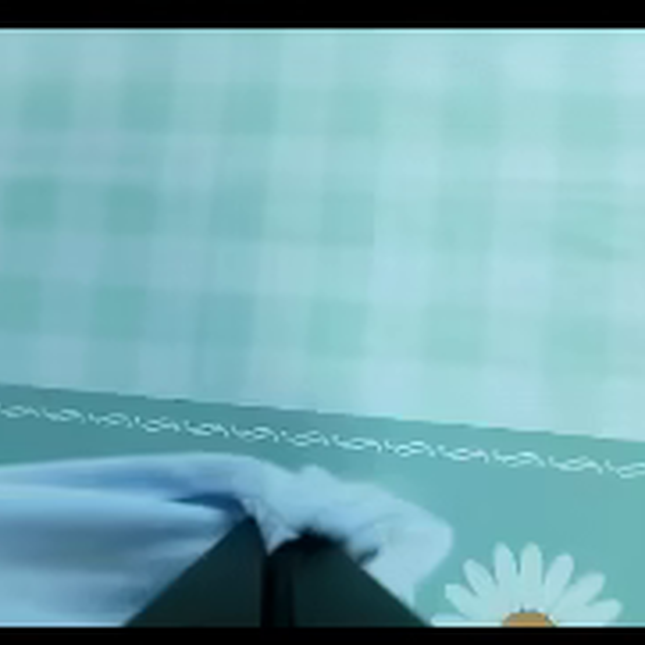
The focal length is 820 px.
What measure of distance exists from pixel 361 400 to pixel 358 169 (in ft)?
0.557

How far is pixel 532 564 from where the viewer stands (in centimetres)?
52.4

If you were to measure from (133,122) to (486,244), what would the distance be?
27.8 centimetres

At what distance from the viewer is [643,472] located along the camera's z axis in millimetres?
539

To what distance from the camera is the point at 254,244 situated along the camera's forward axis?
59.7 cm

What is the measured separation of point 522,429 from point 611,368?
0.236 ft

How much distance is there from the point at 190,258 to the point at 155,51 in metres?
0.168

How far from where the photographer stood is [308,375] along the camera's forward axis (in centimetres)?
57.0

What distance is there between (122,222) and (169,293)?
0.066 m

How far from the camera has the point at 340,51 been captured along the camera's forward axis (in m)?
0.627

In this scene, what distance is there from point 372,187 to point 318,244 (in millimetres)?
56

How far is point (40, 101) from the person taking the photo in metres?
0.631

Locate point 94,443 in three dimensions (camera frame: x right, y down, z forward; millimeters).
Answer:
(-163, 87, 571)

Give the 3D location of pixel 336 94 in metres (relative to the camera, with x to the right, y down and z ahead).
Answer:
(0.010, -0.168, 0.618)

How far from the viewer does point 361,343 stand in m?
0.572

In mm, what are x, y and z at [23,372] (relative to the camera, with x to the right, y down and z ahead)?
(-220, 36, 587)

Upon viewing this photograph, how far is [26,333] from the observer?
59.3 cm

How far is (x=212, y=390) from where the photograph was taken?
0.574m
